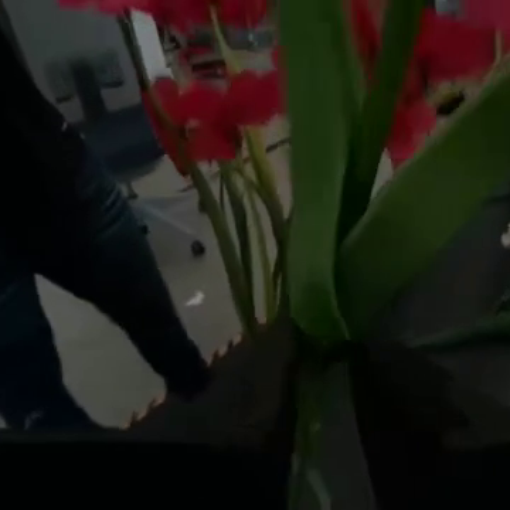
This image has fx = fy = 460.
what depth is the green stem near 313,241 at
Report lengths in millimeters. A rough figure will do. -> 93 mm
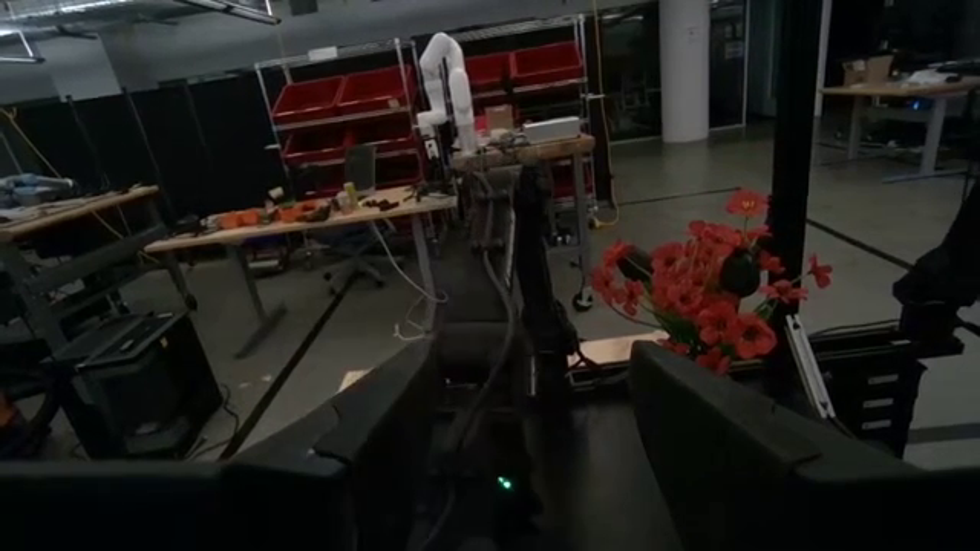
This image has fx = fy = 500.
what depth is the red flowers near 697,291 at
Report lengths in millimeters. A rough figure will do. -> 427 mm
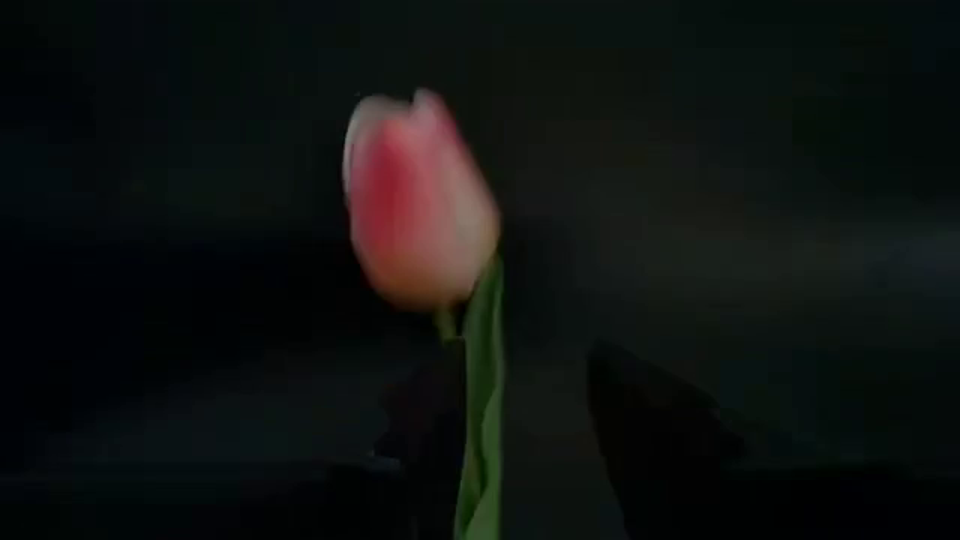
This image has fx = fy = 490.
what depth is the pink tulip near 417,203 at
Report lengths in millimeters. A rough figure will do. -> 118 mm
